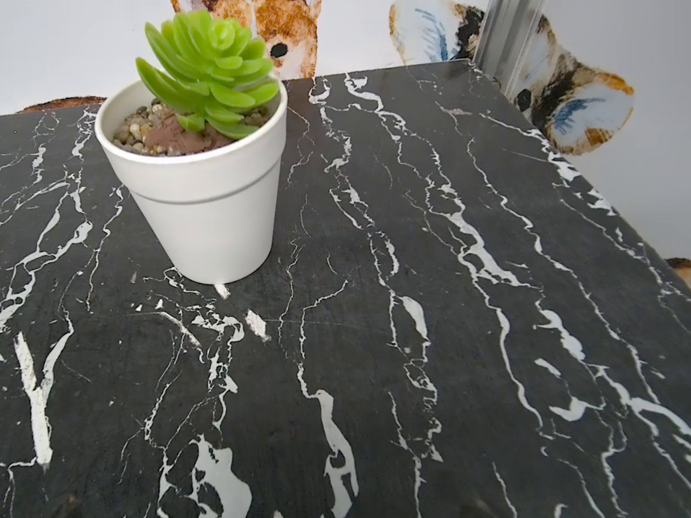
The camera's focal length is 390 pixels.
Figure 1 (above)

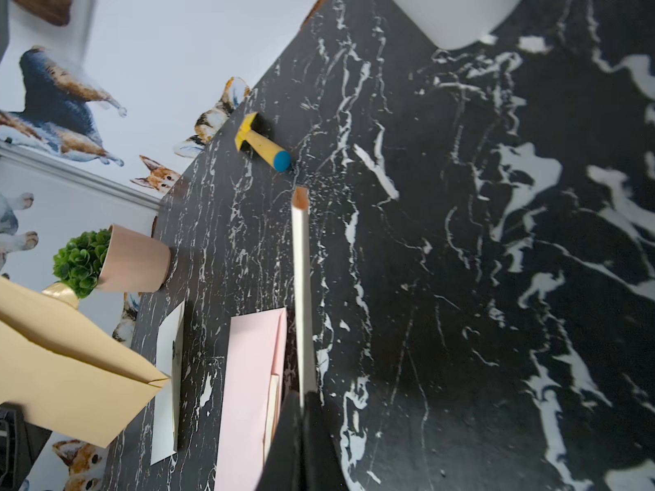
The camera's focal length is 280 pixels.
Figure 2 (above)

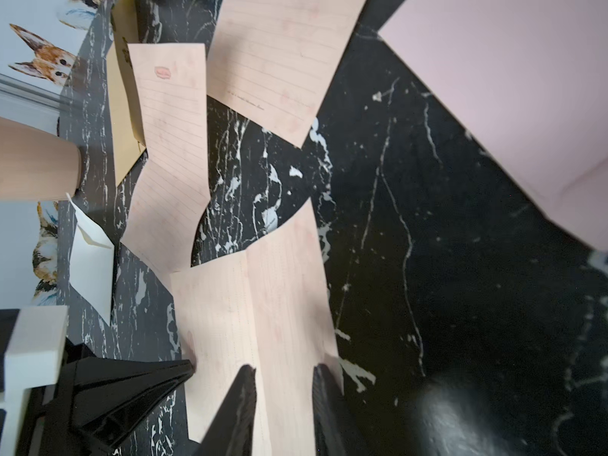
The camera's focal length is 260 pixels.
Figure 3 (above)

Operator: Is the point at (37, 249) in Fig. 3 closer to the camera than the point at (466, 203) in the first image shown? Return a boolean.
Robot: false
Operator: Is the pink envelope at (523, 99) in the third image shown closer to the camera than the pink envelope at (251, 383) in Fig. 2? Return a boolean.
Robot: true
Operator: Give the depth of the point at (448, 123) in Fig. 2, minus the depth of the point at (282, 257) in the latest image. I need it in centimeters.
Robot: 4.4 centimetres
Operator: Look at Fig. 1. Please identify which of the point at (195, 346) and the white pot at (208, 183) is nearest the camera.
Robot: the white pot at (208, 183)
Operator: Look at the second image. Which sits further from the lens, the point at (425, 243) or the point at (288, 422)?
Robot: the point at (425, 243)
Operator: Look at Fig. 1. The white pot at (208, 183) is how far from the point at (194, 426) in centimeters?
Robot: 10.4 centimetres
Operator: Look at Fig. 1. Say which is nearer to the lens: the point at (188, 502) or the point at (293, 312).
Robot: the point at (188, 502)
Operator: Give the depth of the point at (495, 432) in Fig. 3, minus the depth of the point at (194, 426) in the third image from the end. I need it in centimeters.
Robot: -6.0 centimetres
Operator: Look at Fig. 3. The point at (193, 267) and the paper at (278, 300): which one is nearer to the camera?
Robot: the paper at (278, 300)
